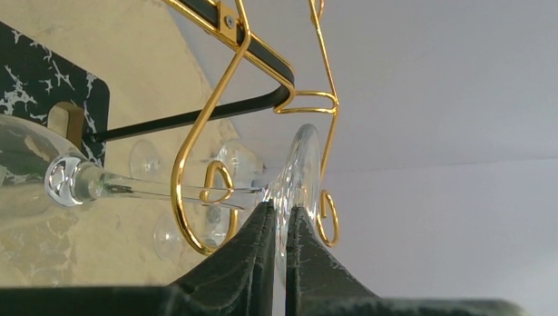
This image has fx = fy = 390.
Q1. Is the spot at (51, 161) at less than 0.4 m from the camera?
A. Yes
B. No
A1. A.

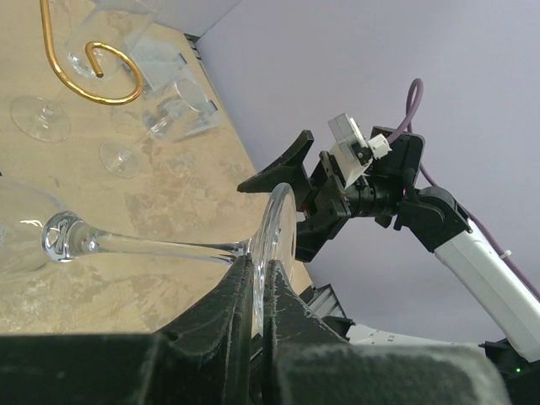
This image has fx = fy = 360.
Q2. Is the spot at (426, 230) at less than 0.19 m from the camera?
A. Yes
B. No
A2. B.

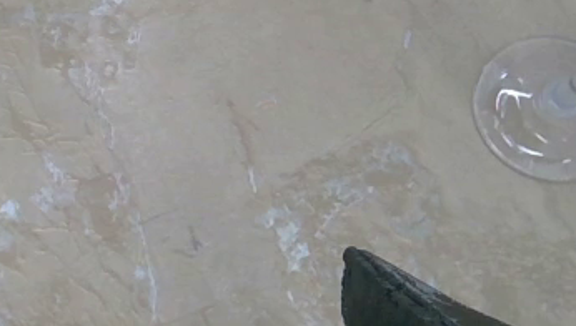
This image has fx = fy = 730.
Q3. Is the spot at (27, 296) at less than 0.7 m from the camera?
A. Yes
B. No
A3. A.

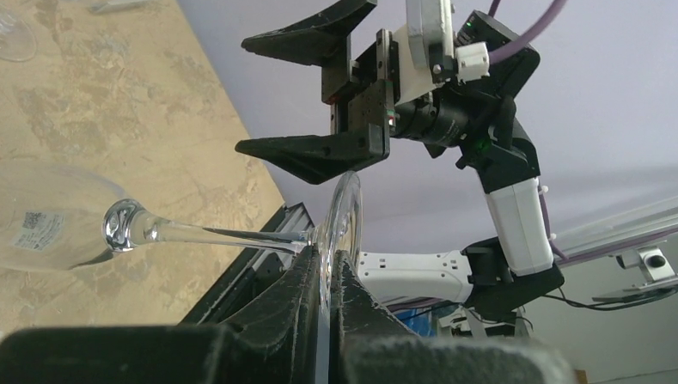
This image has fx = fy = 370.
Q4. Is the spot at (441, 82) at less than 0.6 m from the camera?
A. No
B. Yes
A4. B.

